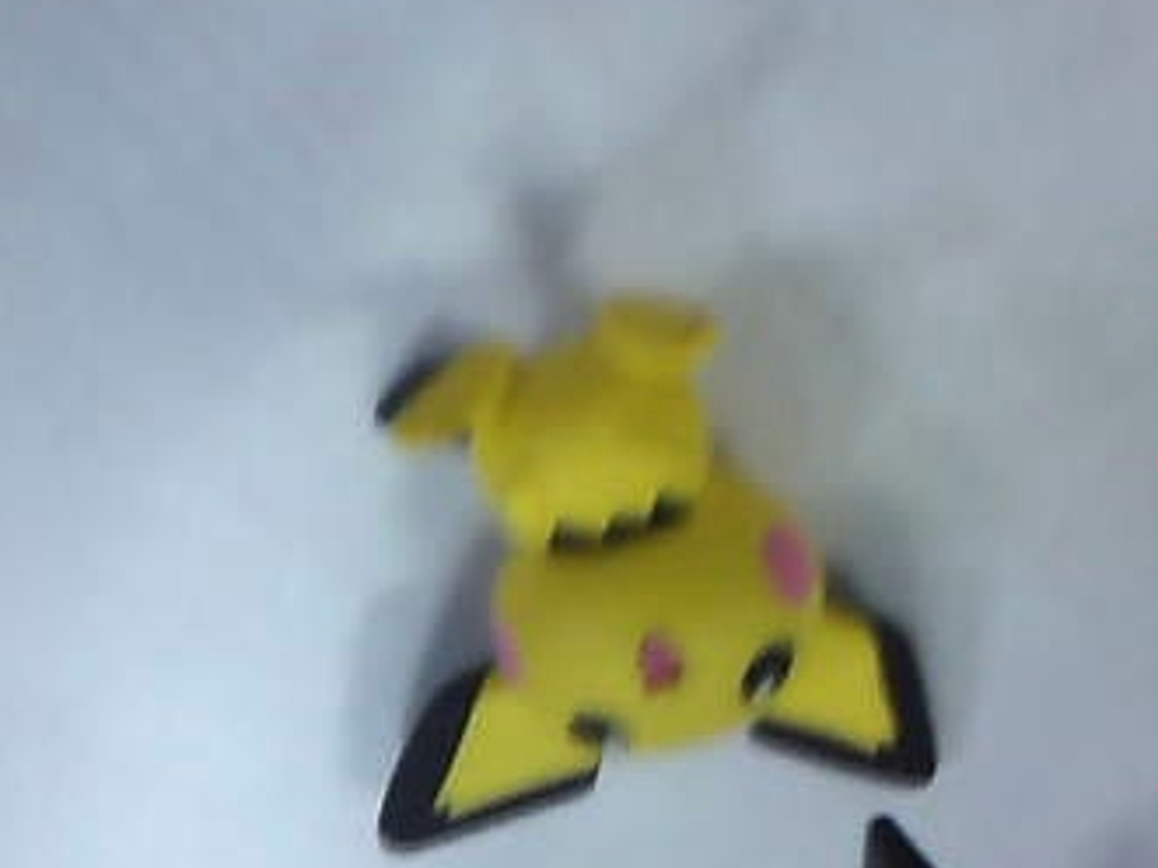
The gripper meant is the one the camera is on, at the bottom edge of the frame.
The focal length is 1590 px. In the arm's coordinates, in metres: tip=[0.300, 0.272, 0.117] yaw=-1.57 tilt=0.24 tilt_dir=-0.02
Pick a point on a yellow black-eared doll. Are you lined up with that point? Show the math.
Yellow black-eared doll: at (634, 565)
Where the gripper would land: (486, 391)
Offset right in the picture ≈ 0.015 m
Offset up in the picture ≈ -0.014 m
Picture right, in the arm's axes = (cos(yaw), sin(yaw)) = (cos(-1.57), sin(-1.57)) = (0.001, -1.000)
Picture up, in the arm's axes = (-sin(yaw), cos(yaw)) = (1.000, 0.001)
Move = offset right × picture right + offset up × picture up = 0.015 × (0.001, -1.000) + (-0.014) × (1.000, 0.001) = (-0.014, -0.015) m
New position = tip + move = (0.300, 0.272) + (-0.014, -0.015) = (0.286, 0.257) m
Length of the move = √((-0.014)² + (-0.015)²) = 0.021 m
Lined up (within 0.02 m)? 0.021 ≥ 0.02, so no
